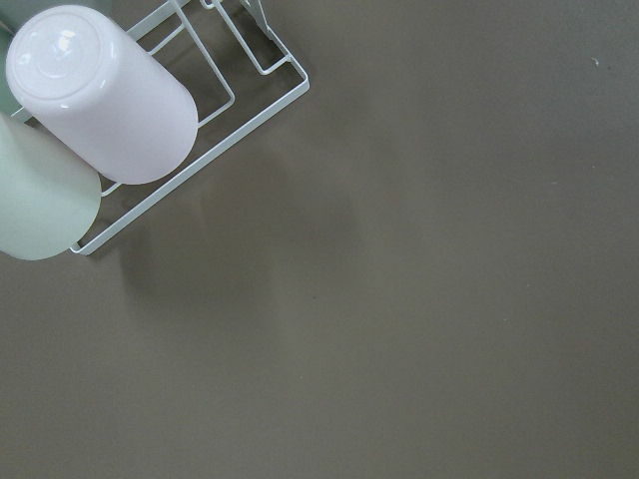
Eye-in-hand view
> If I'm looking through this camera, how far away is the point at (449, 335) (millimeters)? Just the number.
339
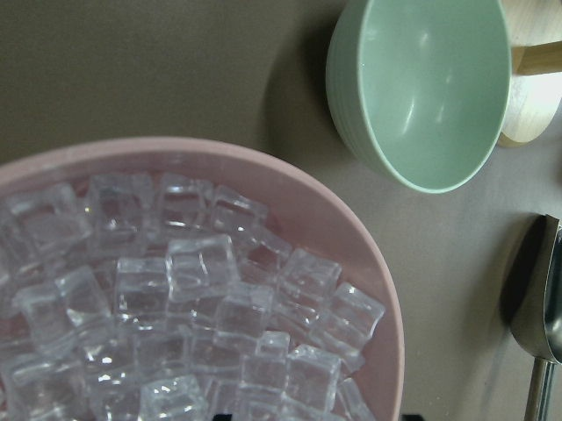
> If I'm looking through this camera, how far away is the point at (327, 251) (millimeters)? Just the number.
173
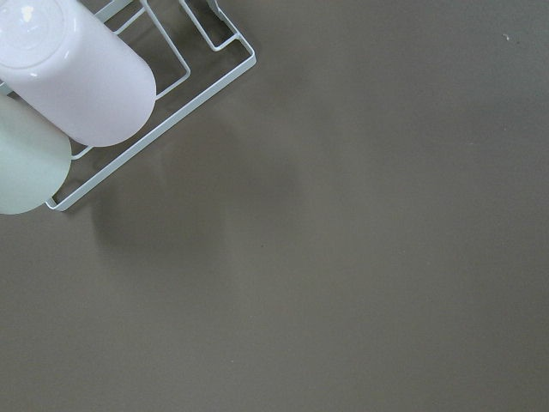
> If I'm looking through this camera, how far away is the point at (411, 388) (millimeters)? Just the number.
321
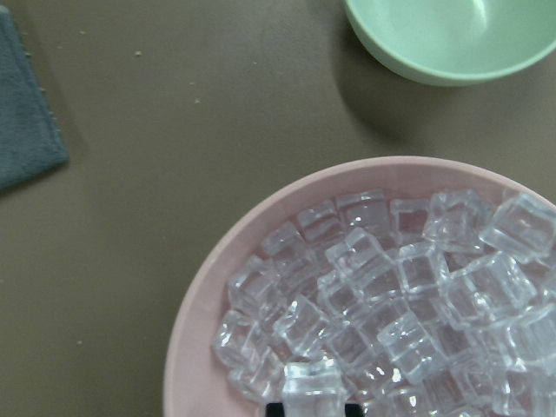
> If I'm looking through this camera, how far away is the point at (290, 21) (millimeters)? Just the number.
271
